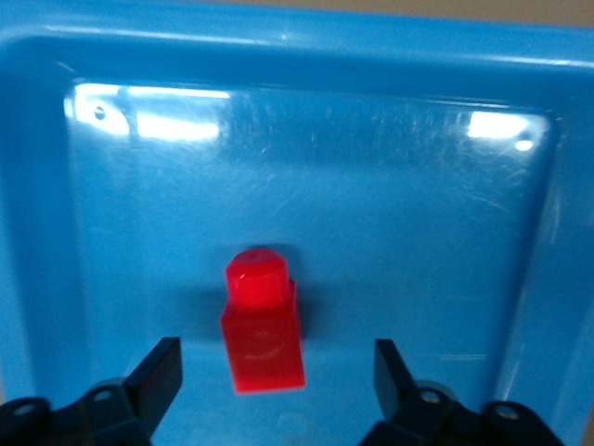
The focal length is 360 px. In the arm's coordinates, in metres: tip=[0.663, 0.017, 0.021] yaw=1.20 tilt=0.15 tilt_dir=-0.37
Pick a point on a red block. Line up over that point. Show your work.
Red block: at (264, 324)
Where the gripper would land: (277, 363)
Error right in the picture: about -0.003 m
Error up in the picture: about 0.025 m
Picture right, in the arm's axes = (cos(yaw), sin(yaw)) = (cos(1.20), sin(1.20)) = (0.362, 0.932)
Picture up, in the arm's axes = (-sin(yaw), cos(yaw)) = (-0.932, 0.362)
Move = error right * picture right + error up * picture up = -0.003 * (0.362, 0.932) + 0.025 * (-0.932, 0.362) = (-0.024, 0.006) m
Target = tip + move = (0.663, 0.017) + (-0.024, 0.006) = (0.639, 0.023) m
Length of the move = sqrt((-0.024)^2 + 0.006^2) = 0.025 m
Lined up before the move (within 0.02 m)? 0.025 >= 0.02, so no
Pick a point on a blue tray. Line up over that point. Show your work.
Blue tray: at (418, 233)
Where the gripper would land: (277, 363)
Error right in the picture: about 0.068 m
Error up in the picture: about 0.055 m
Picture right, in the arm's axes = (cos(yaw), sin(yaw)) = (cos(1.20), sin(1.20)) = (0.362, 0.932)
Picture up, in the arm's axes = (-sin(yaw), cos(yaw)) = (-0.932, 0.362)
Move = error right * picture right + error up * picture up = 0.068 * (0.362, 0.932) + 0.055 * (-0.932, 0.362) = (-0.027, 0.083) m
Target = tip + move = (0.663, 0.017) + (-0.027, 0.083) = (0.636, 0.100) m
Length of the move = sqrt((-0.027)^2 + 0.083^2) = 0.087 m
Lined up before the move (within 0.02 m)? 0.087 >= 0.02, so no
